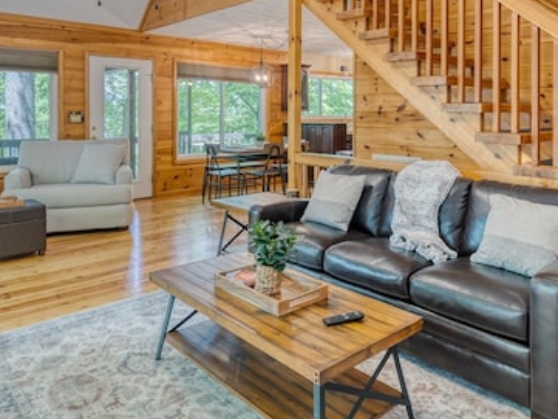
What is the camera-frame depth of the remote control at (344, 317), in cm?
189.9
